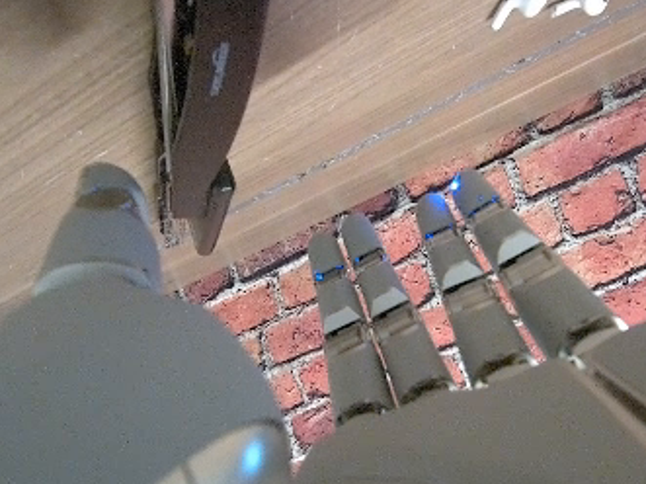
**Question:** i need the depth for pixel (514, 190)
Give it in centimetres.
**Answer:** 59.3 centimetres

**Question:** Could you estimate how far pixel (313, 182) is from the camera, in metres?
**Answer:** 0.431 metres

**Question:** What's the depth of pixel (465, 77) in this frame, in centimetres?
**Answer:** 32.8 centimetres

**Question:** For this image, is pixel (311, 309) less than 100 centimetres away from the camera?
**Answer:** yes

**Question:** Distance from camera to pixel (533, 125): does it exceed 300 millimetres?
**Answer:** yes

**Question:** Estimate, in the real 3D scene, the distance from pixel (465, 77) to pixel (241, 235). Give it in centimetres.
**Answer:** 30.2 centimetres

